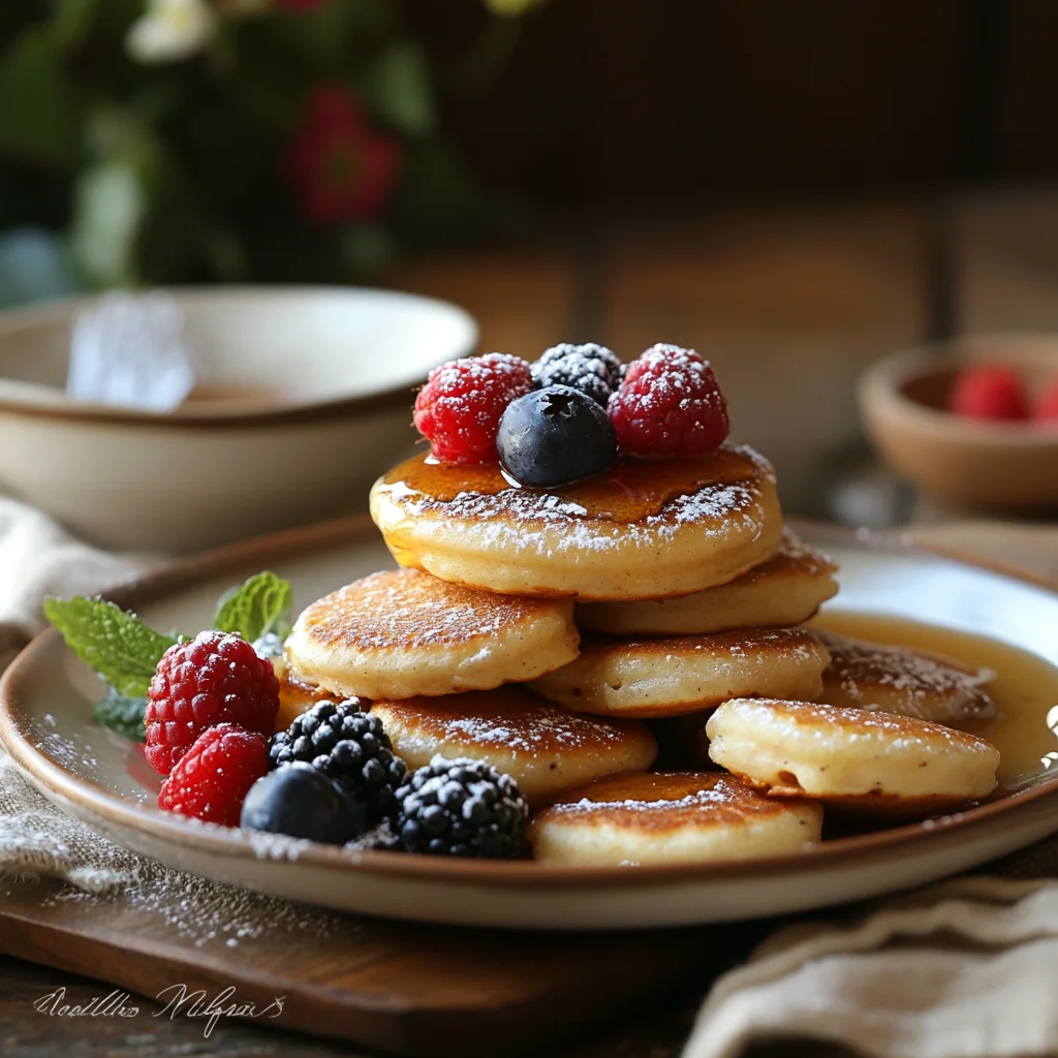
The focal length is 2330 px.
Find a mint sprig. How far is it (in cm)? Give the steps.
Position in the image: (148, 646)
Endpoints: (83, 660), (292, 599)
Size in the image = √((292 - 83)² + (660 - 599)²) = 218 px
True size ≈ 3.8 cm
Distance from the camera = focal length × true size / size in the image = 2330 × 3.8 / 218 = 40.6 cm
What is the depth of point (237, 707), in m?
0.375
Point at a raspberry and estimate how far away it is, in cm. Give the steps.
Position in the image: (207, 694)
Endpoints: (147, 734), (267, 658)
Size in the image = √((267 - 147)² + (734 - 658)²) = 142 px
True size ≈ 2.3 cm
Distance from the camera = focal length × true size / size in the image = 2330 × 2.3 / 142 = 37.7 cm
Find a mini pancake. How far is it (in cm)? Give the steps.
Position in the image: (586, 525)
Endpoints: (380, 528), (780, 525)
Size in the image = √((780 - 380)² + (528 - 525)²) = 400 px
True size ≈ 6.5 cm
Distance from the camera = focal length × true size / size in the image = 2330 × 6.5 / 400 = 37.9 cm
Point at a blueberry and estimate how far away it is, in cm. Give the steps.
Position in the image: (303, 806)
Endpoints: (247, 795), (366, 819)
Size in the image = √((366 - 247)² + (819 - 795)²) = 121 px
True size ≈ 1.8 cm
Distance from the camera = focal length × true size / size in the image = 2330 × 1.8 / 121 = 34.7 cm
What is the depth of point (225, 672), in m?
0.376
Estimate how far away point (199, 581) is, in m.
0.451
